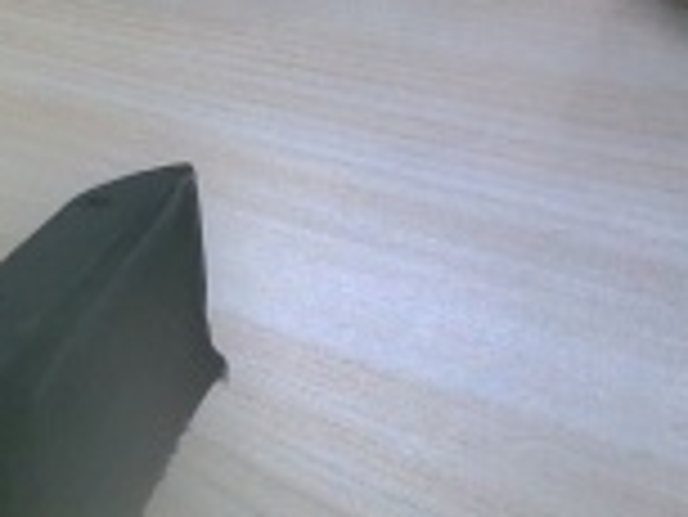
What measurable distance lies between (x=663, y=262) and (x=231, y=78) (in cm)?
9.7

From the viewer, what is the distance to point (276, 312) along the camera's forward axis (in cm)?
17.1

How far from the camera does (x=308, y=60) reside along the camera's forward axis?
7.57 inches

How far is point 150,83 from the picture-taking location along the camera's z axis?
0.208 meters

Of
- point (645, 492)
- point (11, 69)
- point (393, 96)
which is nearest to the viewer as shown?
point (645, 492)

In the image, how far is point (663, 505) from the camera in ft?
0.431

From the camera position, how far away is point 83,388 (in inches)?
3.10

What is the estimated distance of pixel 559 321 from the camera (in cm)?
14.8

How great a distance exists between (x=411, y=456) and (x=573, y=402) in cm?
2.6

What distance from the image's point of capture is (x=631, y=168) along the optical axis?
0.502ft

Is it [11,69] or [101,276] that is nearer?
[101,276]

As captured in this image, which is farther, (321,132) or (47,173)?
(47,173)

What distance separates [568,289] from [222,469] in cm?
6.2

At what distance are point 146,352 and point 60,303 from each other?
14 millimetres

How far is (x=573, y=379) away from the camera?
14.4 cm

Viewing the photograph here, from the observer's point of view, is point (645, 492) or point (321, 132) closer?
point (645, 492)

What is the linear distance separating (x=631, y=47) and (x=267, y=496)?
0.095m

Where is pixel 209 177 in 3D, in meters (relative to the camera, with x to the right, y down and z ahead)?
(-0.025, -0.016, 0.190)

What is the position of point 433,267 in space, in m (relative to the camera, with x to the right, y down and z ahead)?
(0.015, 0.001, 0.162)

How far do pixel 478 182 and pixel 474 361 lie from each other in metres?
0.031

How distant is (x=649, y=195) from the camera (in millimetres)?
150

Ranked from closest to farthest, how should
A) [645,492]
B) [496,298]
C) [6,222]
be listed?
[645,492]
[496,298]
[6,222]

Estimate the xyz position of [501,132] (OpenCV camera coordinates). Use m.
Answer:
(0.027, -0.022, 0.166)
